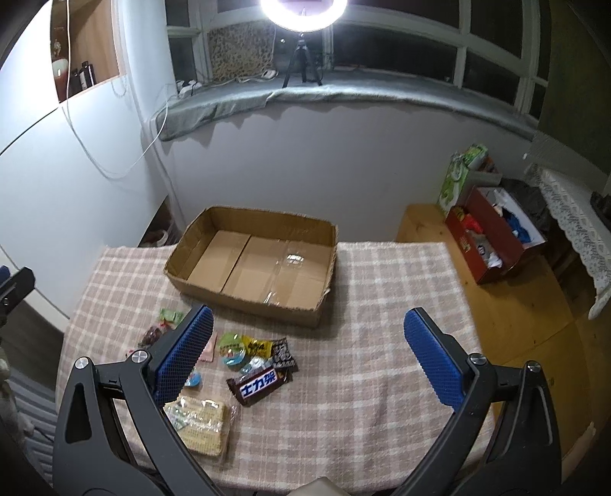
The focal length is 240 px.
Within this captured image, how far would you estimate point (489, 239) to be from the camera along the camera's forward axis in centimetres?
62.7

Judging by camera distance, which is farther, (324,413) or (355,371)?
(355,371)

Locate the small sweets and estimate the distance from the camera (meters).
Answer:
(240, 353), 0.287 meters

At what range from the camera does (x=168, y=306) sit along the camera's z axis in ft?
1.149

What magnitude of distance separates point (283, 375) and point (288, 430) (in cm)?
7.8

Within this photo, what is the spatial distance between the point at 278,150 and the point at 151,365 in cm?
74.8

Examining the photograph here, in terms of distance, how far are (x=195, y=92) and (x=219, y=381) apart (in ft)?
3.341

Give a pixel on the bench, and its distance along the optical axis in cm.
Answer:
[382,382], 26.4 cm

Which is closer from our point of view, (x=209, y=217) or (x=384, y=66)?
(x=209, y=217)

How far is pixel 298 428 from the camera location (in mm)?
226

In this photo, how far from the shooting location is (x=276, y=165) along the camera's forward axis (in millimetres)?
768

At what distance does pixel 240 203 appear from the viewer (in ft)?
2.878

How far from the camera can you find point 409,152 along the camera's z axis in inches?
28.55

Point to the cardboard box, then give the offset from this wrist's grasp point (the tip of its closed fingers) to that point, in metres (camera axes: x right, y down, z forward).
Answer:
(252,301), offset (-0.070, 0.041, 0.161)

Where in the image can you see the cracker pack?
(199, 424)

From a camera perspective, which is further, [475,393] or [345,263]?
[345,263]

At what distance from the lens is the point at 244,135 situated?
0.682 m

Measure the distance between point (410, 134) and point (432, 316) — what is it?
2.009 feet

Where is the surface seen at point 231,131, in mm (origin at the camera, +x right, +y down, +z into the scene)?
(-238, -350, 670)

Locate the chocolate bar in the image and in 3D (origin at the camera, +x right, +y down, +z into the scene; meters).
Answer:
[258,385], at (-0.061, 0.183, 0.253)

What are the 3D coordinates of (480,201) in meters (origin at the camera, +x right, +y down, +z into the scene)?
(0.602, -0.139, 0.645)

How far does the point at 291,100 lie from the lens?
0.600 meters
